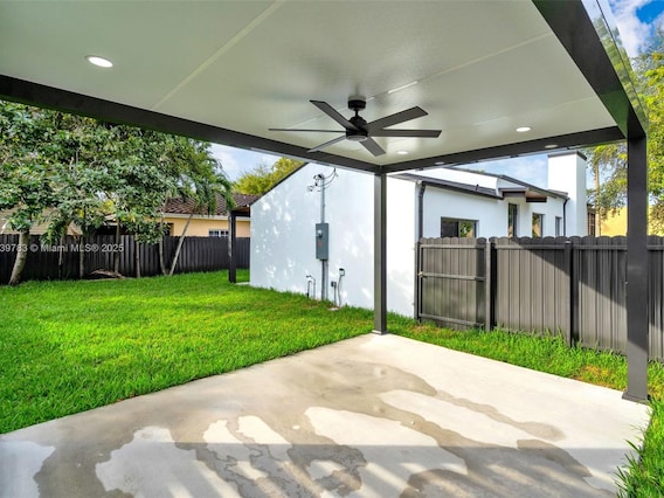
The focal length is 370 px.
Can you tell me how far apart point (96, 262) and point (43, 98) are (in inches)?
406

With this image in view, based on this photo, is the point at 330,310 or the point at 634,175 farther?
the point at 330,310

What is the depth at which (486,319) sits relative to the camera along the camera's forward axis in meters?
5.40

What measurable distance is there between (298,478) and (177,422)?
1.22m

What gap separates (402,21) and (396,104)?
120 cm

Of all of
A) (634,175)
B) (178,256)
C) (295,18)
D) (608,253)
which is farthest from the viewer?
(178,256)

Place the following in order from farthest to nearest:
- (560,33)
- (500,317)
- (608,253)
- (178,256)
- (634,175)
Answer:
(178,256) → (500,317) → (608,253) → (634,175) → (560,33)

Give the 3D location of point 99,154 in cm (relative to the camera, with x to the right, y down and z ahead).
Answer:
(-554, -225, 902)

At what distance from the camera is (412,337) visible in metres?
5.41

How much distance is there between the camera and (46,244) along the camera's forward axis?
33.2 feet

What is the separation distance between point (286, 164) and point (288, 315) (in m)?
19.5

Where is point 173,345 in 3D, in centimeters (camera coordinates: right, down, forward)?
(-209, 128, 495)

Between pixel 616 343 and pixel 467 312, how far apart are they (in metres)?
1.93

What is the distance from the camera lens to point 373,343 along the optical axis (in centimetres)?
512

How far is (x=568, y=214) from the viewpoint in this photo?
11.5m

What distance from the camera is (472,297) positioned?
18.4ft

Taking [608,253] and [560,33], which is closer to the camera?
[560,33]

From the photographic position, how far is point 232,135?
390 centimetres

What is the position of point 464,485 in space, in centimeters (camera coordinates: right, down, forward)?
(78, 140, 212)

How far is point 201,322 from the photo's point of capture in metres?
6.34

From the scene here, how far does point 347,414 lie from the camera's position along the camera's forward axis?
9.87ft

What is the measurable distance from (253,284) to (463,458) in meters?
9.14

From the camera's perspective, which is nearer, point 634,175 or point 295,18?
point 295,18
